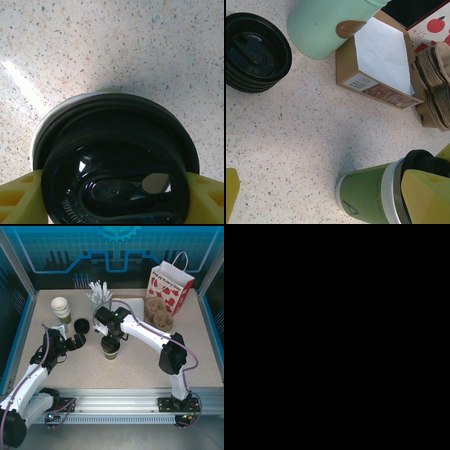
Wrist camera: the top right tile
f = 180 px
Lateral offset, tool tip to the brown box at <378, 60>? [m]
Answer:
right: 0.132
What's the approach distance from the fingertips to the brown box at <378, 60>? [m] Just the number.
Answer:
0.355
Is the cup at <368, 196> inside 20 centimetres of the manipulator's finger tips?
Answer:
Yes
